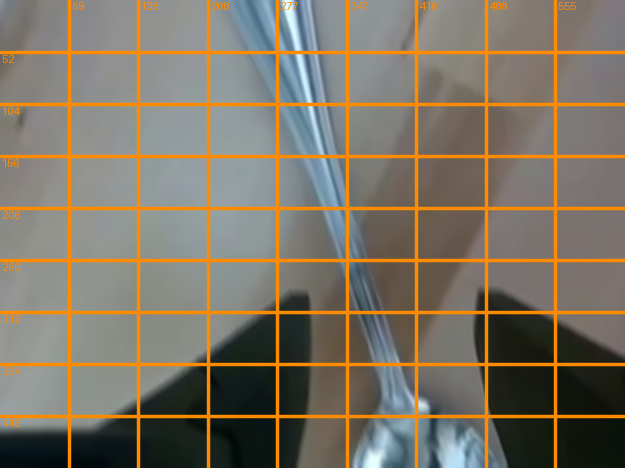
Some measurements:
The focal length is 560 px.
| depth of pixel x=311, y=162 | 141mm |
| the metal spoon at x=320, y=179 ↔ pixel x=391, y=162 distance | 18mm |
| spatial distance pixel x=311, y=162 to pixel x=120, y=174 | 47mm |
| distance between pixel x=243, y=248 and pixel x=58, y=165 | 50mm |
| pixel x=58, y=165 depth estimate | 142mm |
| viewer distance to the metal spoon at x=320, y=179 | 141mm |
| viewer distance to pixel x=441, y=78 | 140mm |
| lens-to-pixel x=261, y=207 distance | 141mm |
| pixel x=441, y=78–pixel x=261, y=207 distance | 56mm |
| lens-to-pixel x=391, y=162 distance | 141mm |
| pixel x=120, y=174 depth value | 142mm |
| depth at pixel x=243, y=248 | 142mm |
